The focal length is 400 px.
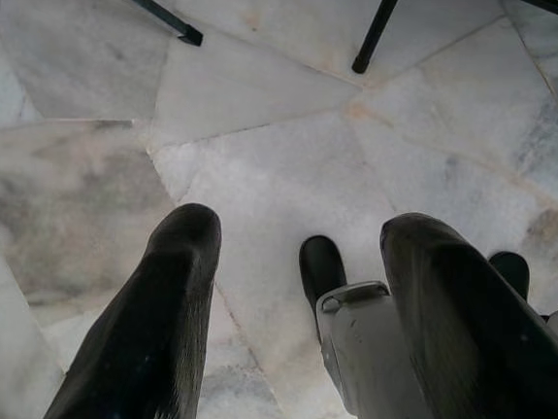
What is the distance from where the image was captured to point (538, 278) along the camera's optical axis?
63.9 centimetres

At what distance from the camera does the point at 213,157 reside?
0.654 meters

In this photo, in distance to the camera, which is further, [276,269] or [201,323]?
[276,269]

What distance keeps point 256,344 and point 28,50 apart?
634 millimetres

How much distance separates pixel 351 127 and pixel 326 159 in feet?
0.219

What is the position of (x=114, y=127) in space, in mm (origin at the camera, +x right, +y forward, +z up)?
(-277, 661, 138)

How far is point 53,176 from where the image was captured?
665mm

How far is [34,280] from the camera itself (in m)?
0.664

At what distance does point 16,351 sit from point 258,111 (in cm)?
58.2

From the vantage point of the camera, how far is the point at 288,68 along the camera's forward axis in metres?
0.652

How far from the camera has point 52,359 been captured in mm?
662

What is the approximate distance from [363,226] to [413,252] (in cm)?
57.2

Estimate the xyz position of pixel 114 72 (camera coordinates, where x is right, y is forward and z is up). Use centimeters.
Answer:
(-27.8, 66.2, 23.2)

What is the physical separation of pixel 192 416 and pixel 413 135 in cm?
63.1

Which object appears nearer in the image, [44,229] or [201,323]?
[201,323]

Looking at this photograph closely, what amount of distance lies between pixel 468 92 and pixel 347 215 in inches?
11.04

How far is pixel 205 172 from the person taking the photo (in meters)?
0.654

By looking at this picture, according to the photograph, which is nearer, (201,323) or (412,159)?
(201,323)

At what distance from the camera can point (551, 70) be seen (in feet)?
2.111

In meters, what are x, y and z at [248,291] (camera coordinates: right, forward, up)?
(-0.049, 0.649, -0.134)

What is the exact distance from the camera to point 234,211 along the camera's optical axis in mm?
652
